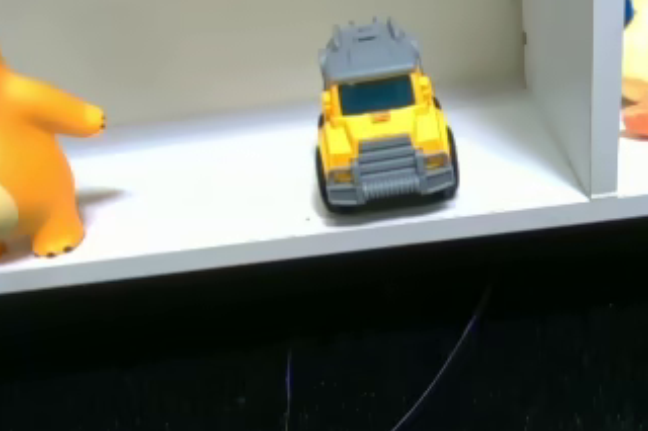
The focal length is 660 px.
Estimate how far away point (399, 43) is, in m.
0.295
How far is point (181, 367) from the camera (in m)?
0.388
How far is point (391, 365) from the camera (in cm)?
36.9
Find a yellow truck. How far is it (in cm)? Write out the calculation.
Pixel: (387, 150)
Opposite edges: (319, 122), (439, 105)
Span in the image = √((439 − 319)² + (122 − 105)²) = 121 px
Actual span ≈ 5.4 cm
Depth = focal length × actual span ÷ span in the image = 660 × 5.4 ÷ 121 = 29.5 cm
